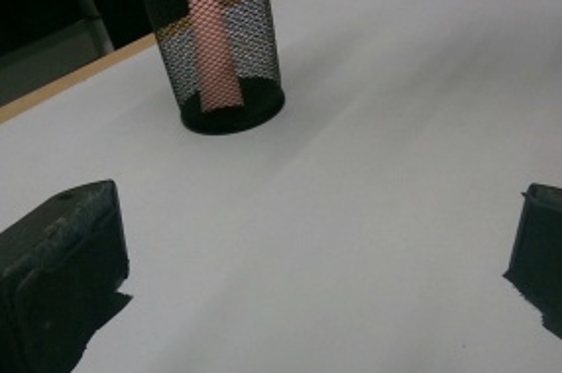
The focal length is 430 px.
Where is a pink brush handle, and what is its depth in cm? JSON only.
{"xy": [221, 95], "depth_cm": 29.8}
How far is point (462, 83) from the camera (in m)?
0.322
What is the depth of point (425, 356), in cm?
16.3
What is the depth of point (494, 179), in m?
0.235
